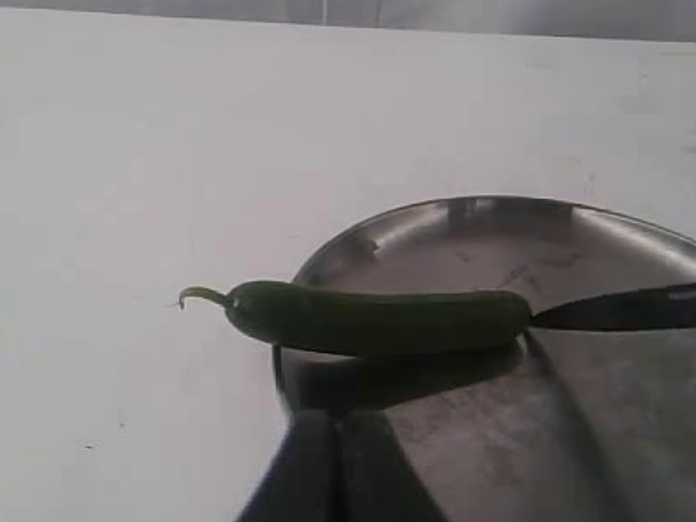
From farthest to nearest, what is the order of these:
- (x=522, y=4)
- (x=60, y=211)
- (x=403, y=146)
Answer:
(x=522, y=4) > (x=403, y=146) > (x=60, y=211)

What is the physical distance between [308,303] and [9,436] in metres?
0.125

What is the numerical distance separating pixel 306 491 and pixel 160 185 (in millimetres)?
410

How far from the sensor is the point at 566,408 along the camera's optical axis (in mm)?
363

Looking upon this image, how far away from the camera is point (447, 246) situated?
44.9 centimetres

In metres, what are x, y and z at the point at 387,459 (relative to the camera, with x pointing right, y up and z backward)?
(0.005, -0.023, -0.101)

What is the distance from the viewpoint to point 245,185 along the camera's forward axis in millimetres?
492

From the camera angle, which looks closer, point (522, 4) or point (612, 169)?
point (612, 169)

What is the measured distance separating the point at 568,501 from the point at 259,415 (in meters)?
0.122

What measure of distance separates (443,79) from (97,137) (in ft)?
0.870

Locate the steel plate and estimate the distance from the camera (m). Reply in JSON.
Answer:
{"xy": [681, 514], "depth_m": 0.325}

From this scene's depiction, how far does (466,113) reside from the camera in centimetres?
60.3

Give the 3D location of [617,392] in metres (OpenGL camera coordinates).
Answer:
(0.115, -0.056, -0.374)

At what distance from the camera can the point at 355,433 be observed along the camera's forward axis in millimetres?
108

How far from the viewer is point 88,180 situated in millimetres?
483

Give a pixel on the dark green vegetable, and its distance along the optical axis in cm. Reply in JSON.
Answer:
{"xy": [373, 319], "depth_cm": 35.8}

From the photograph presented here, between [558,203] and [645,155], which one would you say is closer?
[558,203]

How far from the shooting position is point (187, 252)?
0.433m

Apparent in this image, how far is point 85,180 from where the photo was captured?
0.483 m
